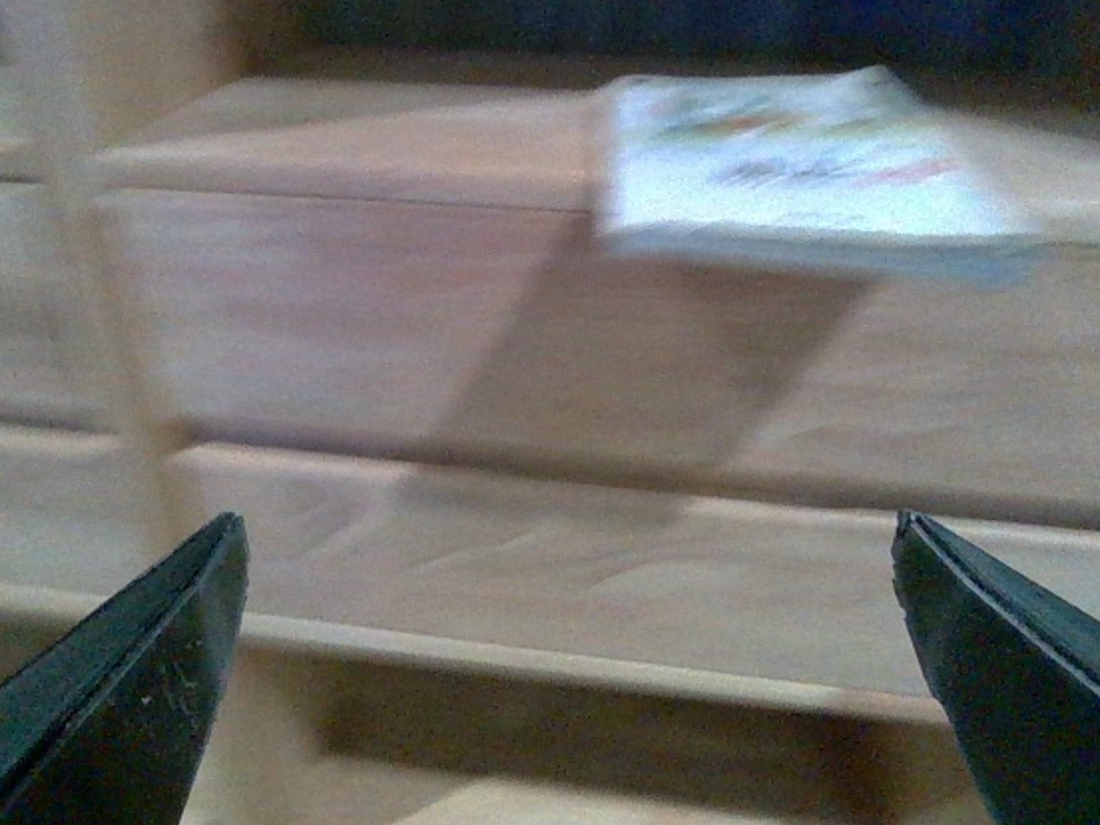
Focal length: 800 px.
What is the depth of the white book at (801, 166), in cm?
30.8
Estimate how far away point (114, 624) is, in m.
0.077
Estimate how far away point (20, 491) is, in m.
0.500
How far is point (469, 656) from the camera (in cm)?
51.4
